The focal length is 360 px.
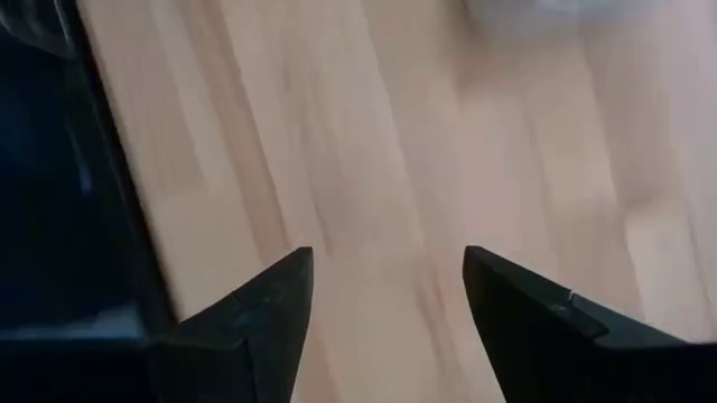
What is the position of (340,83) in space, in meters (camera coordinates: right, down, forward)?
(-0.013, -0.083, 0.258)

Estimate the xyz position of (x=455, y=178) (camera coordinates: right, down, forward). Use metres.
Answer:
(0.068, -0.016, 0.259)

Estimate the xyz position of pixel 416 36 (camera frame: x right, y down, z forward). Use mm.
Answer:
(40, -115, 256)

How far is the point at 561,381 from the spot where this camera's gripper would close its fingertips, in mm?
52

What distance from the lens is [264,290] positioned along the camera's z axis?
2.97 inches

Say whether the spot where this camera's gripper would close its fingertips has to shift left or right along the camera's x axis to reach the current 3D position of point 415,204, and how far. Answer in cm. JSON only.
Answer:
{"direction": "right", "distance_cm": 2.9}

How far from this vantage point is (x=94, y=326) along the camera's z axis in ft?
0.871

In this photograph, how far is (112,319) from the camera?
0.264m

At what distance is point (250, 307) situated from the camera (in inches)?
2.68

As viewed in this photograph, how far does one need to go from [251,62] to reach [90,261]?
0.184 metres

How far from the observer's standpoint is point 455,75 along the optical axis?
0.842 ft

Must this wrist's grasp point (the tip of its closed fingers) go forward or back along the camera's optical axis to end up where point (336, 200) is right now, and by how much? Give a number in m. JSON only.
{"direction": "forward", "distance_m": 0.152}

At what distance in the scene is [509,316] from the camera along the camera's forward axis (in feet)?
0.286

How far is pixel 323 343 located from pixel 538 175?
19.5 cm

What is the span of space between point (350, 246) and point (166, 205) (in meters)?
0.135

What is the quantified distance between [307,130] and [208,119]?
0.071 metres

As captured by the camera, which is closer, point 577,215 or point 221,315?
point 221,315

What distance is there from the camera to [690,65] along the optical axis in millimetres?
255

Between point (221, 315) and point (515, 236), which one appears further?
point (515, 236)

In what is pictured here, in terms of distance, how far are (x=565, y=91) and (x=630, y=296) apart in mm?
154

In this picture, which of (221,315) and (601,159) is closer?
(221,315)

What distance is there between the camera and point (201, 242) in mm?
263

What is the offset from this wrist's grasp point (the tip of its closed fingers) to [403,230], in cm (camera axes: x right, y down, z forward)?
(2.1, 0.2, 15.2)

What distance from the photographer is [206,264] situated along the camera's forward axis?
0.264 metres

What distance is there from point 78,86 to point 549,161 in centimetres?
33.0
